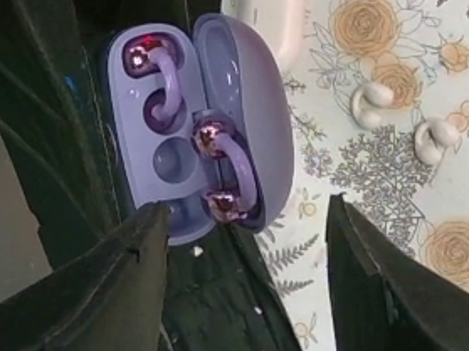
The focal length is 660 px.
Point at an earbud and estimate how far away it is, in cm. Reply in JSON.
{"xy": [374, 93], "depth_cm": 38.9}
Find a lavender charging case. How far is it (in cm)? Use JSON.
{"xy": [227, 71], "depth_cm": 17.8}
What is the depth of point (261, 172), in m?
0.177
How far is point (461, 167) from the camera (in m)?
0.388
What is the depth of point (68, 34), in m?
0.176
